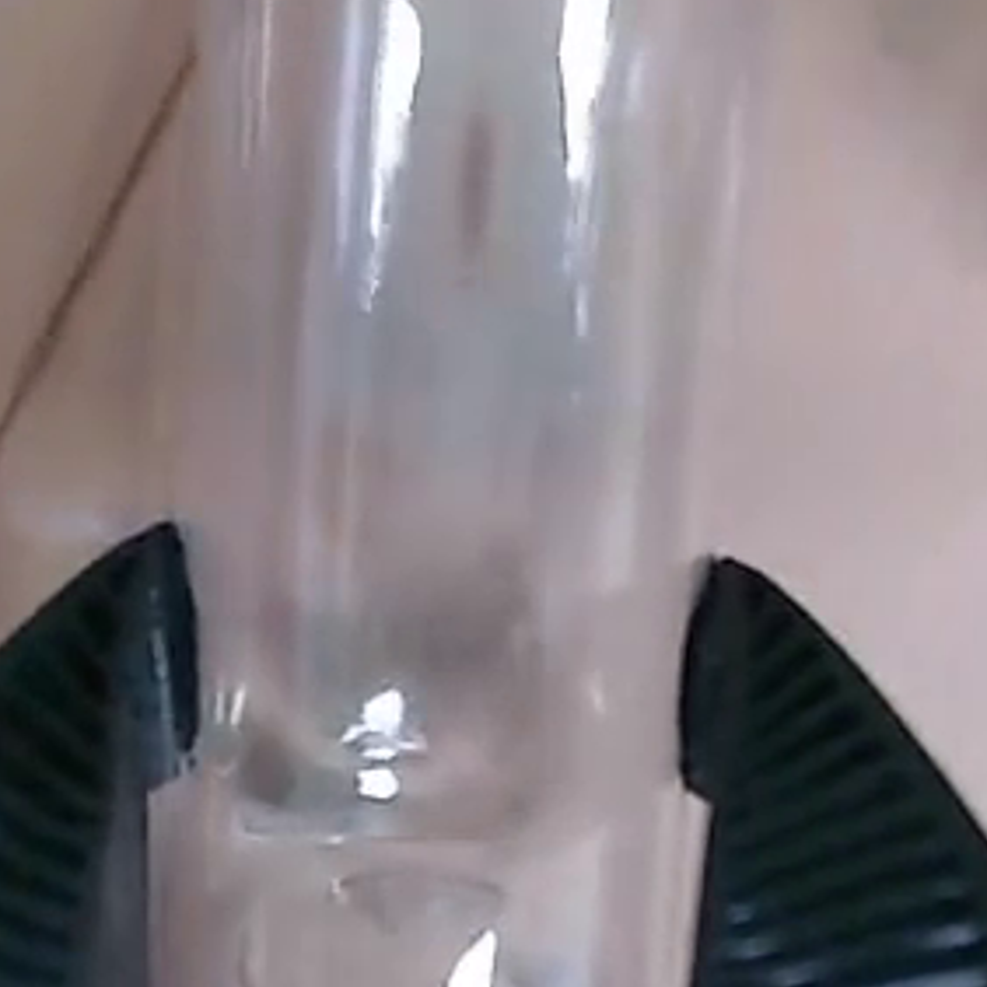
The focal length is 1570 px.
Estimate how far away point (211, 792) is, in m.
0.14
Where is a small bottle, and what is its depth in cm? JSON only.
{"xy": [477, 19], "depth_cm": 12.6}
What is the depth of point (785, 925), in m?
0.09
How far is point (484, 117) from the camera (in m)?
0.13
